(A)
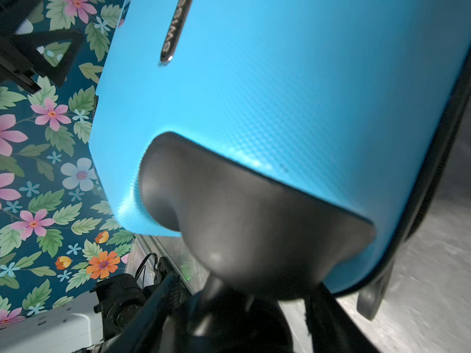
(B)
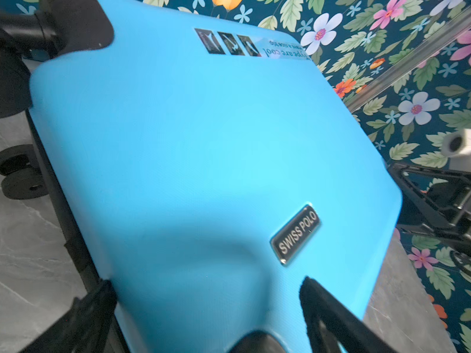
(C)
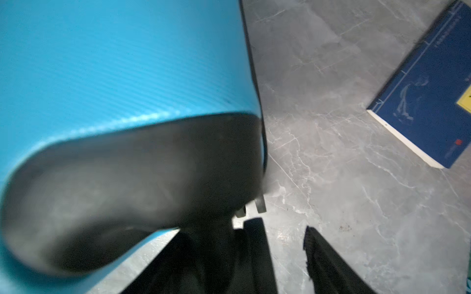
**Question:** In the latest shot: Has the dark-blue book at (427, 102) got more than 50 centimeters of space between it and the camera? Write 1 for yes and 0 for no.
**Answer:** 0

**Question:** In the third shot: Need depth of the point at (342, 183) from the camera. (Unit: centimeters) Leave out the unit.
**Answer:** 26

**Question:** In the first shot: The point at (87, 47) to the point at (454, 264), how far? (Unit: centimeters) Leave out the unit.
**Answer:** 74

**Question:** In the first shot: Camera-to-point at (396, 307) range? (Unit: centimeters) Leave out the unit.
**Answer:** 19

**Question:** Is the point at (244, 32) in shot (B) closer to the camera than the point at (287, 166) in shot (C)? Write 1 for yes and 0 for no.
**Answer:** 1

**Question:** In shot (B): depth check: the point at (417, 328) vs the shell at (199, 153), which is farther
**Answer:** point at (417, 328)

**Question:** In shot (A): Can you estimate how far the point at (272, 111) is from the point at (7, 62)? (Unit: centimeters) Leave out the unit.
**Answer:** 31

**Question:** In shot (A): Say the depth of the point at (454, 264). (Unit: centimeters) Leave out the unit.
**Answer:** 17

